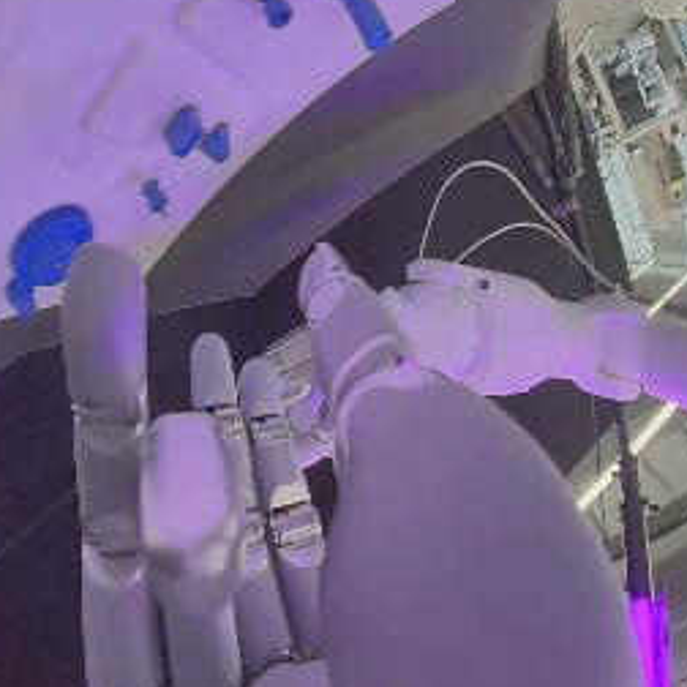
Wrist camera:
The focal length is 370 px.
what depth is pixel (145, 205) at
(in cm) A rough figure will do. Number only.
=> 28
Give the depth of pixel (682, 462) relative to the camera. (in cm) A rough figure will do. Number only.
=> 237
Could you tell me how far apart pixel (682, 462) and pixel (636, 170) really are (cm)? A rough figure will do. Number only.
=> 212
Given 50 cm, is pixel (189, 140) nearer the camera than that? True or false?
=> true
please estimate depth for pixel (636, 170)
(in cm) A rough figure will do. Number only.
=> 249
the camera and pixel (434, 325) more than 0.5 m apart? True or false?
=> false
